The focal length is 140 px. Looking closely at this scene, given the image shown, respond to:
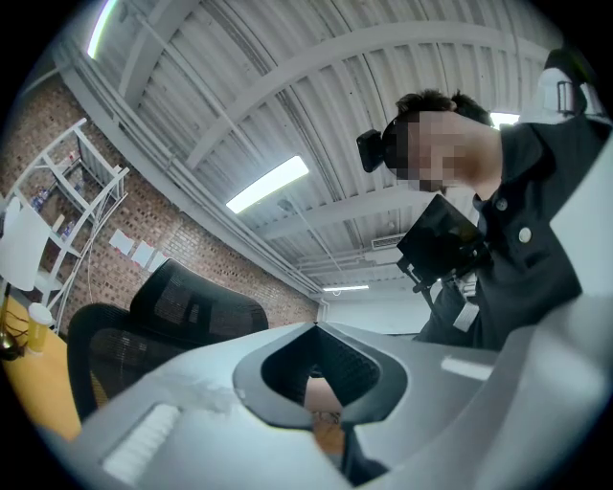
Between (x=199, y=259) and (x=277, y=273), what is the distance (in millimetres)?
1719

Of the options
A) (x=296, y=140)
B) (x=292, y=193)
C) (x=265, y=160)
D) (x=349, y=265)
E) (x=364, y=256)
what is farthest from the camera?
(x=349, y=265)

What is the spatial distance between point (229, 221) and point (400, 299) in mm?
4262

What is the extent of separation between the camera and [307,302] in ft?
14.036

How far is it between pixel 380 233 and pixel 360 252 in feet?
1.717

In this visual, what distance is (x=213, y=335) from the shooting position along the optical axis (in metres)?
0.274

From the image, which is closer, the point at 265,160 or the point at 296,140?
the point at 296,140

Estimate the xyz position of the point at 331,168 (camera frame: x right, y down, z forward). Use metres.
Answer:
(0.269, -0.985, 1.666)

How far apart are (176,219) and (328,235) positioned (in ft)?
8.319

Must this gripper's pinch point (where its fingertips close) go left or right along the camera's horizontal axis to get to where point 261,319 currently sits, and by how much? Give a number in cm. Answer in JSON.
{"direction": "left", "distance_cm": 16.0}

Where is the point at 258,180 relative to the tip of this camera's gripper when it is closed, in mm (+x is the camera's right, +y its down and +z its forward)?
(-519, -713, 1188)

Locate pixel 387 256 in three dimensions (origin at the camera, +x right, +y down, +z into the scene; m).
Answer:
(1.386, 0.153, 2.421)

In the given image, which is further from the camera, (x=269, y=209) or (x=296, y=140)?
(x=269, y=209)

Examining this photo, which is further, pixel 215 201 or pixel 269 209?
pixel 269 209

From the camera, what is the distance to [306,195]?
6.780 ft

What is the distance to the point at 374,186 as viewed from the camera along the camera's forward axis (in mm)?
1759

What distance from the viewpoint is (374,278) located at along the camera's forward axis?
3.719 metres

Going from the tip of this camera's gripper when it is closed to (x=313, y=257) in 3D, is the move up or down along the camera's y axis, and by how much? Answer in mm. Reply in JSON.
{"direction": "down", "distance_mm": 185}

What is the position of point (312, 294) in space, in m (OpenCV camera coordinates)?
(0.073, 1.430, 4.285)

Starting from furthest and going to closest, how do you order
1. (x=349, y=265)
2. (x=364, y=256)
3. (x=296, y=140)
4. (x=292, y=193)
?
1. (x=349, y=265)
2. (x=364, y=256)
3. (x=292, y=193)
4. (x=296, y=140)

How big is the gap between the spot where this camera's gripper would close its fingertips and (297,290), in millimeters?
3984

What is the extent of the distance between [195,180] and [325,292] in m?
4.008

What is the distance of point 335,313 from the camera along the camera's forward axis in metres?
4.033

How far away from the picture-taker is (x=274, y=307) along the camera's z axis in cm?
310.1

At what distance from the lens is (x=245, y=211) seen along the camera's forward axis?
2481 mm

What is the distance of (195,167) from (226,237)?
124.7cm

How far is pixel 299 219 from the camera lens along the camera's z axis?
2.287m
